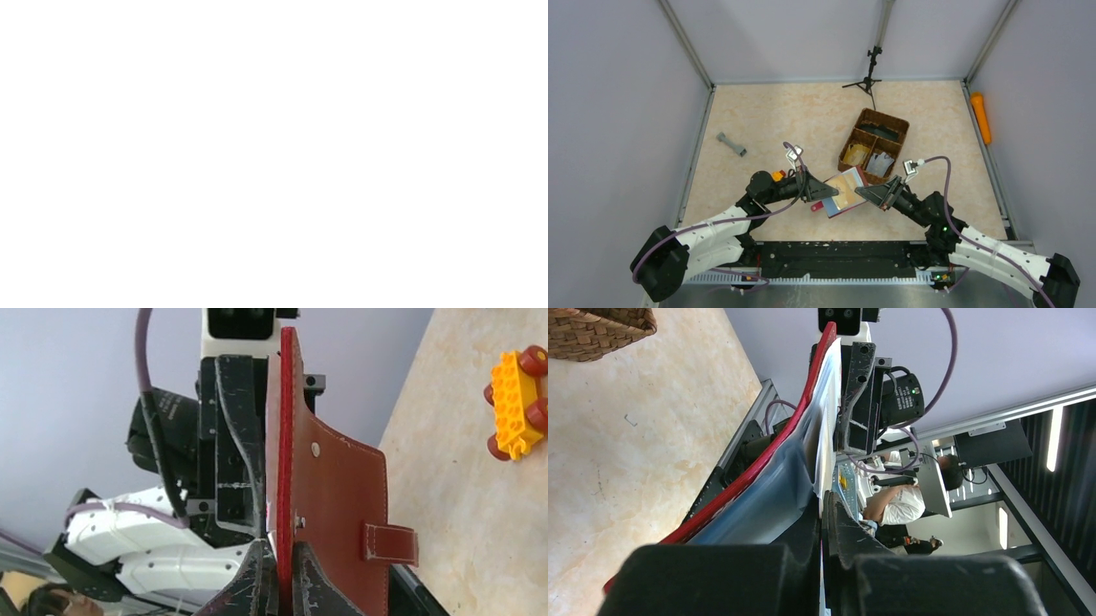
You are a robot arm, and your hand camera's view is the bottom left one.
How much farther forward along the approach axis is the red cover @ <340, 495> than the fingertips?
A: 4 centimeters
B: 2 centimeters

A

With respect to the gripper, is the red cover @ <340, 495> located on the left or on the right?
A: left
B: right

B

